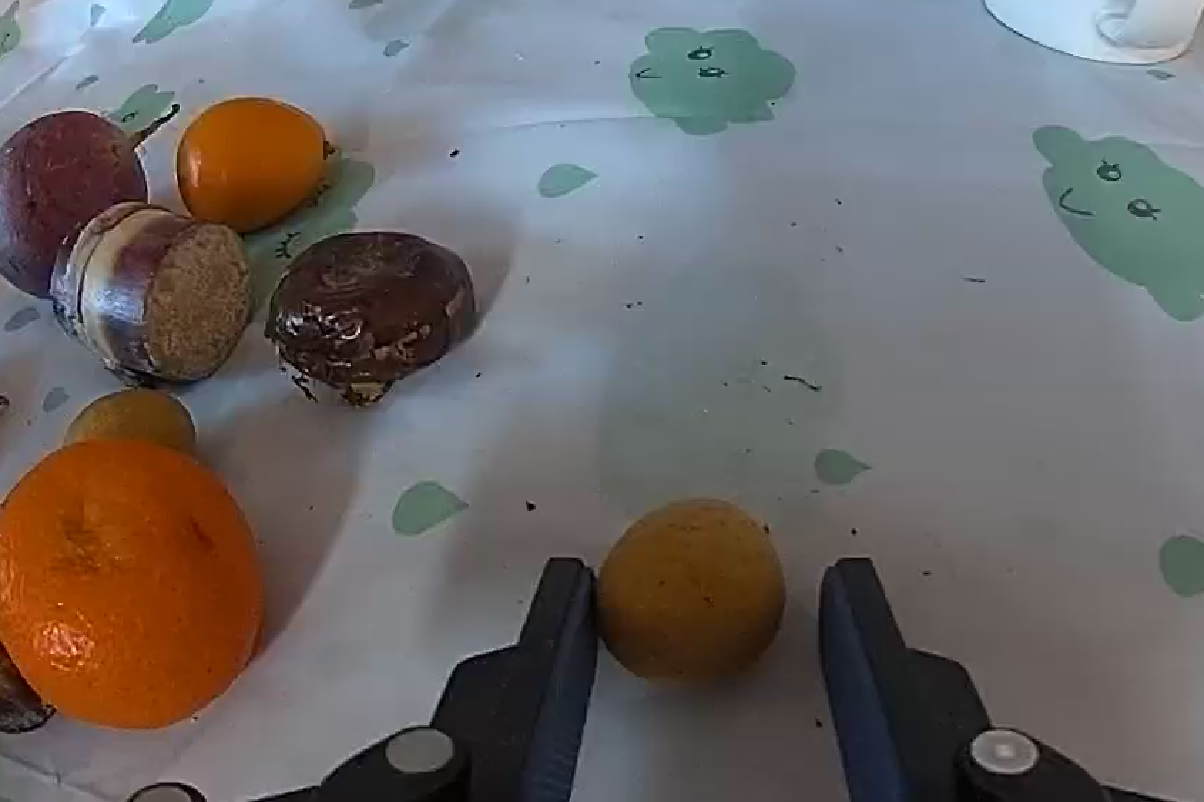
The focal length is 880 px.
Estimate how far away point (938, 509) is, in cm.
13.7
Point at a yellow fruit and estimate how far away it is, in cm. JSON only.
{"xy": [693, 590], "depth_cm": 11.0}
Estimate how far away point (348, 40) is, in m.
0.273
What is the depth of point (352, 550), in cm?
13.9
